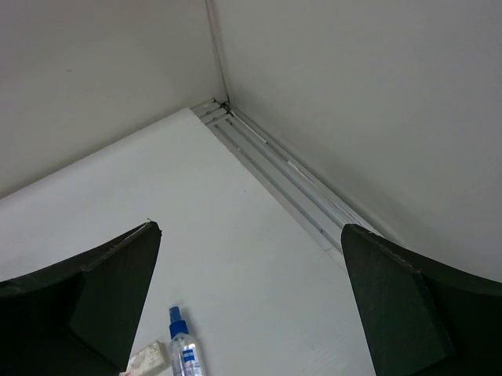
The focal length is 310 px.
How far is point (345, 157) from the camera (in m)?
0.508
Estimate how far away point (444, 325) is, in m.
0.070
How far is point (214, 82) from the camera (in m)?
0.729
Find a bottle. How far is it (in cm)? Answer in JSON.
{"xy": [183, 348], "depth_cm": 37.2}
